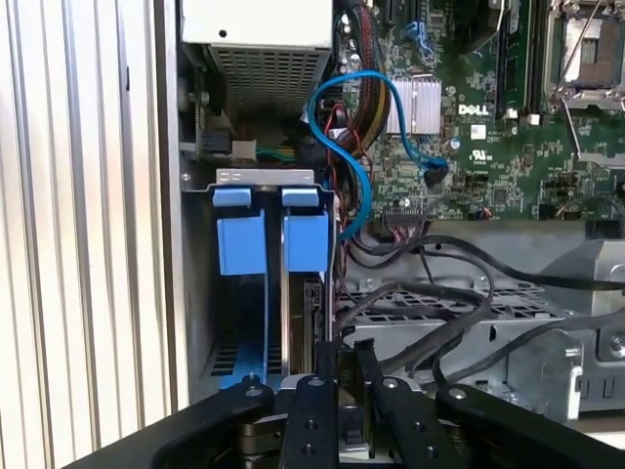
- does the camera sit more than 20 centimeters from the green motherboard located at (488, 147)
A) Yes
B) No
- A)
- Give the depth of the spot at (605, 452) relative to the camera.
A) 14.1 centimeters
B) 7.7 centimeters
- B)
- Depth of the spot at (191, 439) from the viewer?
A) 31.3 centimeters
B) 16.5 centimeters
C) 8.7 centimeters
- C)
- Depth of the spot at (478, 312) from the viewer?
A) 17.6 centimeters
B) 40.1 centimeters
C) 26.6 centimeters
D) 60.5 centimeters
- C)
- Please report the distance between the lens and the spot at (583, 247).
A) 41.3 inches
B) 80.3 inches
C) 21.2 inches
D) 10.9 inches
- D)
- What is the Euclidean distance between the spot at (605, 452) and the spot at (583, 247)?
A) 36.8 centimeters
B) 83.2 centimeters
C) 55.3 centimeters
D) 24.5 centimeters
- D)
